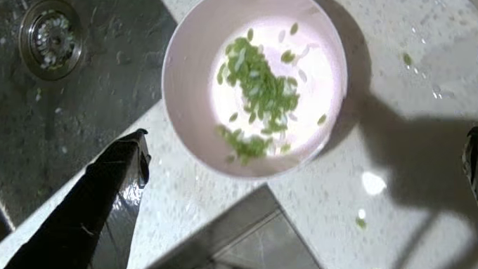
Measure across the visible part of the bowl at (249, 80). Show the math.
Real size ~ 11.9 cm
Endpoints: (162, 80), (346, 80)
Size in the image = 346 - 162 = 184 px
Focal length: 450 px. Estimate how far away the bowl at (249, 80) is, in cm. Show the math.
Depth = focal length * real size / size in the image = 450 * 11.9 / 184 = 29.1 cm
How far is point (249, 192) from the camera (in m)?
0.304
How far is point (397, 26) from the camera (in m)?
0.262
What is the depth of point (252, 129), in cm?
29.9
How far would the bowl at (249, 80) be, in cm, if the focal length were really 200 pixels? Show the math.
Depth = focal length * real size / size in the image = 200 * 11.9 / 184 = 12.9 cm
